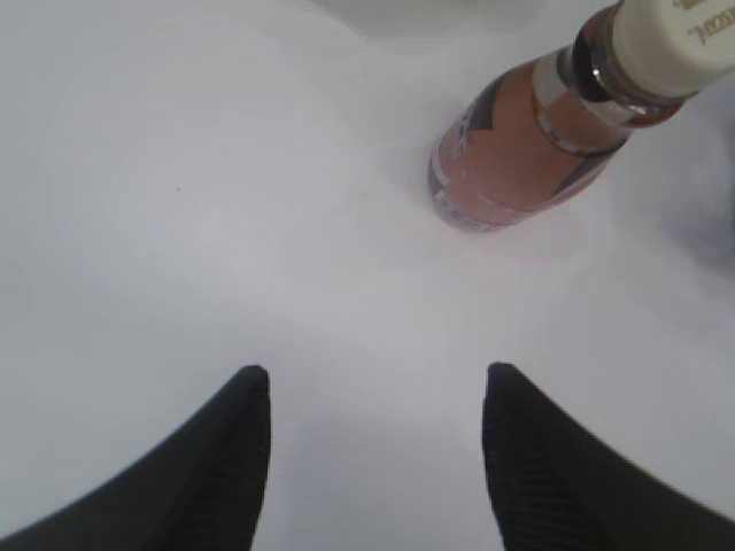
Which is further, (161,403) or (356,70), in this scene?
(356,70)

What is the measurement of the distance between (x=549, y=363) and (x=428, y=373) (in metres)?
0.06

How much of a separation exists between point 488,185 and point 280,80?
0.404ft

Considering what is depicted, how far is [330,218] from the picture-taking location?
27.8cm

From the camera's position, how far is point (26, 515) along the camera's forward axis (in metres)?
0.24

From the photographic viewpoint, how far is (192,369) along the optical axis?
0.26 meters

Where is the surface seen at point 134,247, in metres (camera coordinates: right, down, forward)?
(-0.107, -0.005, 0.262)

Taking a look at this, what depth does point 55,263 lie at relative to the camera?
0.26 m

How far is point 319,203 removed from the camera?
0.911 feet

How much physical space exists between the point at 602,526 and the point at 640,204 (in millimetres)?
274

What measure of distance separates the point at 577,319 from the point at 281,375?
15.2 cm

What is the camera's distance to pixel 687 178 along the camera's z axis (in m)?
0.31

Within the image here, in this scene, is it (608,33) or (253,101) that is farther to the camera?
(253,101)

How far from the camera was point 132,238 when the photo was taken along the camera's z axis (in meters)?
0.26

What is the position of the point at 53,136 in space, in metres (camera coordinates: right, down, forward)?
(-0.144, -0.056, 0.261)

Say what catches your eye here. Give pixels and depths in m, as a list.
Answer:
- coffee [528, 138]: 0.193 m

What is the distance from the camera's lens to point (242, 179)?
273 millimetres

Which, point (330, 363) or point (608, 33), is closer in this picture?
point (608, 33)
